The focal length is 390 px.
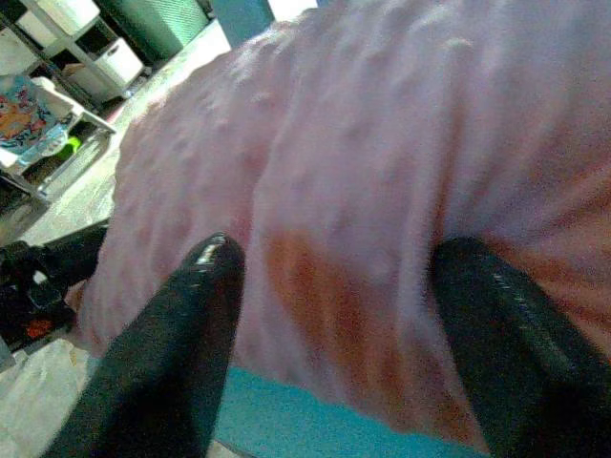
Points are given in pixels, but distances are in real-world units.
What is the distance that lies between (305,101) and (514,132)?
66mm

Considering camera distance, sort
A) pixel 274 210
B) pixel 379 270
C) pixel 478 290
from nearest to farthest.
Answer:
pixel 478 290 < pixel 379 270 < pixel 274 210

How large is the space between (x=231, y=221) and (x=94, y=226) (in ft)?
0.55

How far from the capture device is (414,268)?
0.307 feet

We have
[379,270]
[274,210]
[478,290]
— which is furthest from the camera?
[274,210]

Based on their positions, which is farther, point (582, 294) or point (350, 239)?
point (350, 239)

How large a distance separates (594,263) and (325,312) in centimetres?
6.3

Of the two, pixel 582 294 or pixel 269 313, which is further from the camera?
pixel 269 313

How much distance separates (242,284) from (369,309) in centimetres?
3.4

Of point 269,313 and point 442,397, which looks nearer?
point 442,397

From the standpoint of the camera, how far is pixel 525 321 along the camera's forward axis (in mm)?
65

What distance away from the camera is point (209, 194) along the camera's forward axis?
15.0 cm

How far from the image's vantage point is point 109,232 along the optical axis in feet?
0.70

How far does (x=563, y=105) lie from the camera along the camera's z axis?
0.08 m

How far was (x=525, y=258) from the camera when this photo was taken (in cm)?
8.7

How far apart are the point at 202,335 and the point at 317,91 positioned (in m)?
0.09

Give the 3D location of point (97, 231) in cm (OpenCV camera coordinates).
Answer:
(-13.7, 0.4, 25.7)

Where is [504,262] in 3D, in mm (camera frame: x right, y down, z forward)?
(43, 8, 84)

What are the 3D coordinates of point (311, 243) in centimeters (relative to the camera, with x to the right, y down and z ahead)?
(0.2, 0.5, 10.9)

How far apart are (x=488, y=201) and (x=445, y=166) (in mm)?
13

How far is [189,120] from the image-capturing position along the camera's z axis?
185 millimetres

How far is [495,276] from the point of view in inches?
3.01

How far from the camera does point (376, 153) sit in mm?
101
